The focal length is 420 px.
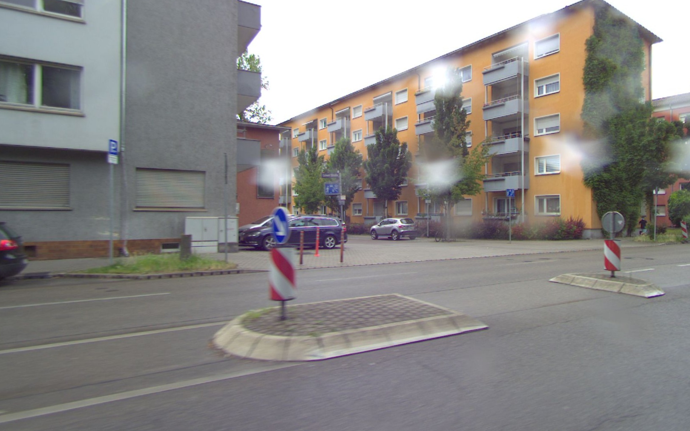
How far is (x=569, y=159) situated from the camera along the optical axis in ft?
92.1

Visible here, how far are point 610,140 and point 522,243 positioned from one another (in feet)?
45.5

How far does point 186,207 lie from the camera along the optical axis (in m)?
15.8

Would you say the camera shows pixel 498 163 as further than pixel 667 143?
Yes

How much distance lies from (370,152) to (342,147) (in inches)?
270

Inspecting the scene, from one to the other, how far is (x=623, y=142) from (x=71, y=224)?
2940cm

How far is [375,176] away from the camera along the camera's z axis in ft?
129

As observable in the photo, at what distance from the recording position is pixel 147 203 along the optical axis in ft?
50.4

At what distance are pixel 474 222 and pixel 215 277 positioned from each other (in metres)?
21.8

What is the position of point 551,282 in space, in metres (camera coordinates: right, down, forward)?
(4.26, 1.32, 8.46)

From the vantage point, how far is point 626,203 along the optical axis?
29.1 meters

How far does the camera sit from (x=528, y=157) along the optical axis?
3056 cm

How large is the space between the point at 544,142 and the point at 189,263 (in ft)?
87.3

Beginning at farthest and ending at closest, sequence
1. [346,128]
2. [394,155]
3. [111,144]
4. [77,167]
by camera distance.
1. [346,128]
2. [394,155]
3. [77,167]
4. [111,144]

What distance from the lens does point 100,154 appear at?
14.5 metres

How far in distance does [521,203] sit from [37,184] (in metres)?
28.6

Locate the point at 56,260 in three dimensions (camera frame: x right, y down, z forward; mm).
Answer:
(-8289, 1246, 12506)

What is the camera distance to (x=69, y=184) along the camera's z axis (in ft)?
46.4

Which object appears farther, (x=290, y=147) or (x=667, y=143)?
(x=290, y=147)

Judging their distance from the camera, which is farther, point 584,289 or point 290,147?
point 290,147

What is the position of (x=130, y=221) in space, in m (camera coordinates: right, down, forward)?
(-7.46, 0.18, 14.97)

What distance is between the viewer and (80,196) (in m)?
14.3

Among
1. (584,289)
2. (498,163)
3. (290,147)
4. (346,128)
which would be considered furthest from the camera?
(290,147)
